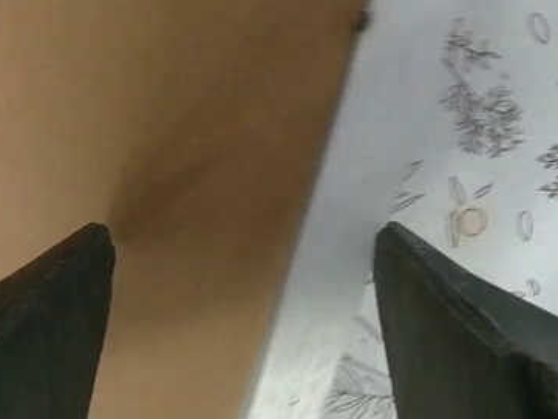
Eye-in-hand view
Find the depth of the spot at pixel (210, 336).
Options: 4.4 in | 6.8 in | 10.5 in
6.8 in

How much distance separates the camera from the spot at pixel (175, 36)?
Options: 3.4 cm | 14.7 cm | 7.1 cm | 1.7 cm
14.7 cm

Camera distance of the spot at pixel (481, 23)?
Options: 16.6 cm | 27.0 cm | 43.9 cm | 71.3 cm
16.6 cm

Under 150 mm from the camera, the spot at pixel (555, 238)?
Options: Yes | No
No

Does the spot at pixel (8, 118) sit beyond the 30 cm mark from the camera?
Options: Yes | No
No

